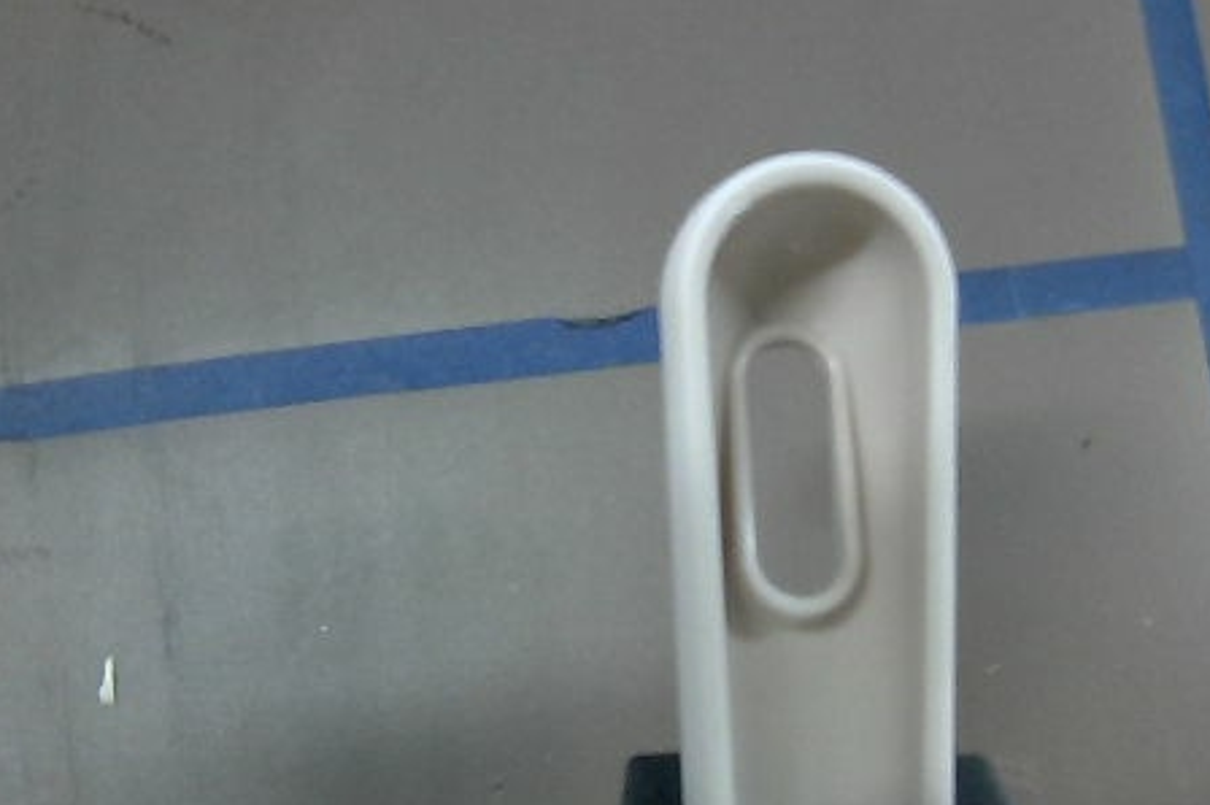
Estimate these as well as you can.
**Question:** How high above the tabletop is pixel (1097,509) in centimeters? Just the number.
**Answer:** 0.0

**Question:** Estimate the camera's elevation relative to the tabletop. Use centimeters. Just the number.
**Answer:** 21.5

